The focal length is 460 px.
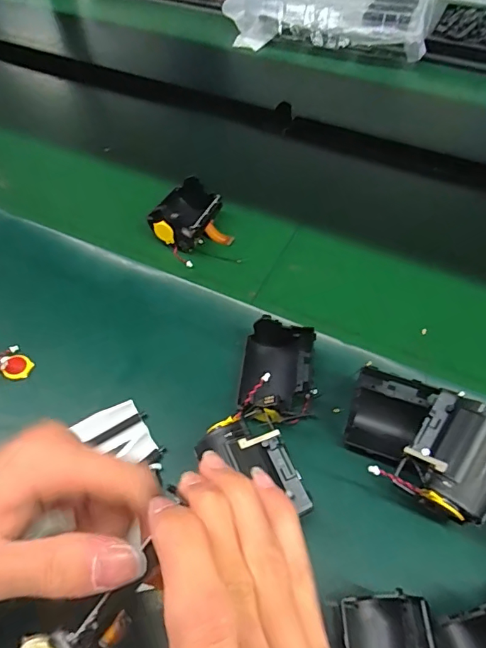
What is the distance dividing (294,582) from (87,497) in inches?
3.79

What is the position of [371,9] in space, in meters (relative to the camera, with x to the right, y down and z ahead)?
(0.204, -0.501, 0.714)

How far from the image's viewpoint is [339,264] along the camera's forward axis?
43.7 centimetres

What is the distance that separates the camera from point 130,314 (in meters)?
0.39

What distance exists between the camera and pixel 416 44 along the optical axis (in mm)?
692

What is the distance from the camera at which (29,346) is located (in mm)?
376

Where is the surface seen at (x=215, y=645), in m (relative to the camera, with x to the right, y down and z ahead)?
(-0.008, 0.088, 0.133)

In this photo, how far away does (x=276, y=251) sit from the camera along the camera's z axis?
45.6 cm

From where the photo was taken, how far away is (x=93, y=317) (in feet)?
1.29

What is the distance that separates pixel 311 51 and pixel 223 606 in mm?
811

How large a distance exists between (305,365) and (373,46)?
2.052 ft

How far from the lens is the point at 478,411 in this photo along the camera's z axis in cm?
28.8

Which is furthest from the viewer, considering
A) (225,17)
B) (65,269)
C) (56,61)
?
(225,17)

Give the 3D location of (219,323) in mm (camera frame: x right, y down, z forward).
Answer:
(-19, -1, 384)

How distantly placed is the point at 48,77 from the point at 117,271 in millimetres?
480

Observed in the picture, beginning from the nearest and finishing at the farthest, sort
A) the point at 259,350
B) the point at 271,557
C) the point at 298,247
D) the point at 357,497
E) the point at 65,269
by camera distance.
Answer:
the point at 271,557 < the point at 357,497 < the point at 259,350 < the point at 65,269 < the point at 298,247

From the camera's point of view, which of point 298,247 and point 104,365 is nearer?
point 104,365

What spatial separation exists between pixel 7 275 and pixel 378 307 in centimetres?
33.0

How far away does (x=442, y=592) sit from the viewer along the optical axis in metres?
0.28

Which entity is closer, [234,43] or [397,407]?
[397,407]

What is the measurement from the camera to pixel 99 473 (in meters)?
0.21

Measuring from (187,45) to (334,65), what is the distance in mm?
254

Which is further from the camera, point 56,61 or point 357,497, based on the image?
point 56,61
